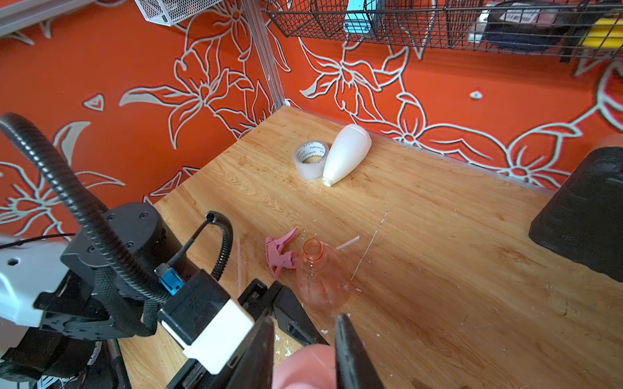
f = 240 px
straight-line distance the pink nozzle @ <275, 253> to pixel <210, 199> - 11.0 in.
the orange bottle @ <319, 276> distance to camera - 13.3 in.
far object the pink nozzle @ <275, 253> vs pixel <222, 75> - Pixel <222, 75>.
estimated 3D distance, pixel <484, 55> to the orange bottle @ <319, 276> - 17.9 in.
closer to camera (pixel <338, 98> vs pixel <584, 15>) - Pixel <584, 15>.
